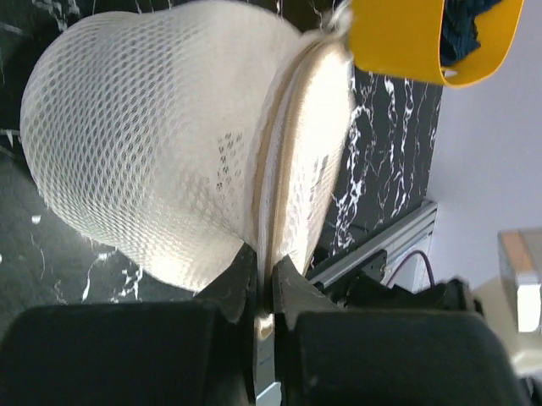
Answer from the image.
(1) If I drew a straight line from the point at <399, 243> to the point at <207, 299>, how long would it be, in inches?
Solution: 24.8 in.
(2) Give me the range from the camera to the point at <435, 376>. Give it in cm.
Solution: 3.0 cm.
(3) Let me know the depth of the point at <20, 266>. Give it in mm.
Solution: 233 mm.
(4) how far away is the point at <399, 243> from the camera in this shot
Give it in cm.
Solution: 65.0 cm.
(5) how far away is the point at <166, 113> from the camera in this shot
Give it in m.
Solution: 0.150 m.
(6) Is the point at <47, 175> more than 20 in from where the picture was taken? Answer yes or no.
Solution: No.
